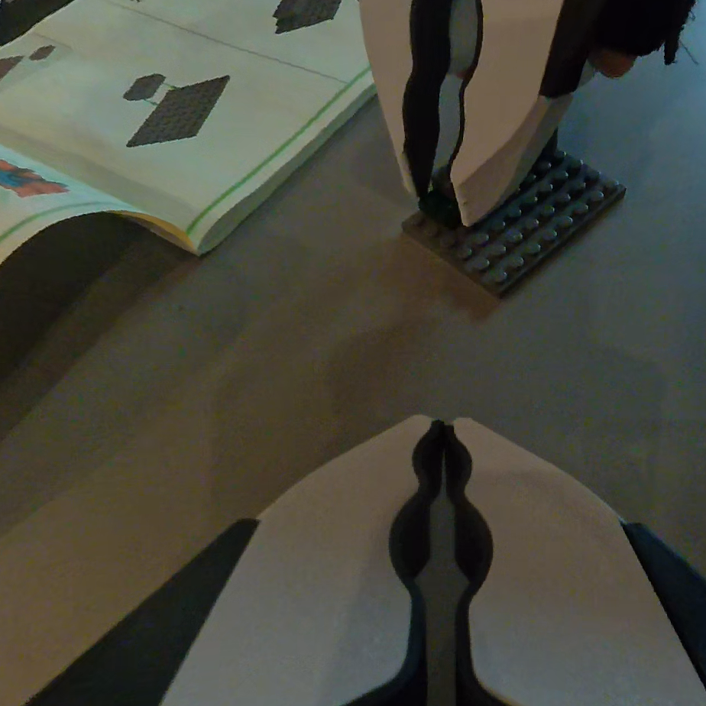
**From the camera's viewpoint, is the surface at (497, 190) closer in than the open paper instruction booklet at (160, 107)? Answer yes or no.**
yes

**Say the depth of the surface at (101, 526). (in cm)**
18.6

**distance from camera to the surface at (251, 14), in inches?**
13.1

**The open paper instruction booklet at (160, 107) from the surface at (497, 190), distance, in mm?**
165

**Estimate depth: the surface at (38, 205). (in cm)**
20.8

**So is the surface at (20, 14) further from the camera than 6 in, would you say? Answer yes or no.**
yes

